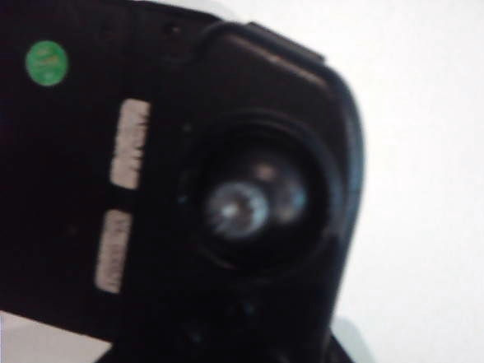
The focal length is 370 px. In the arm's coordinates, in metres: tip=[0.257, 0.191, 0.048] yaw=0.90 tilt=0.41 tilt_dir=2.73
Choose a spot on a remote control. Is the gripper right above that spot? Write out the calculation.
Remote control: at (180, 206)
Going straight down, the gripper lands at: (233, 341)
Gap right in the picture ~ -0.007 m
Gap up in the picture ~ 0.038 m
Picture right, in the arm's axes = (cos(yaw), sin(yaw)) = (cos(0.90), sin(0.90)) = (0.622, 0.783)
Picture up, in the arm's axes = (-sin(yaw), cos(yaw)) = (-0.783, 0.622)
Move = gap right * picture right + gap up * picture up = -0.007 * (0.622, 0.783) + 0.038 * (-0.783, 0.622) = (-0.034, 0.018) m
Goal = tip + move = (0.257, 0.191) + (-0.034, 0.018) = (0.223, 0.209) m
Distance to move = sqrt((-0.034)**2 + 0.018**2) = 0.038 m
Lined up (within 0.02 m)? 0.038 >= 0.02, so no
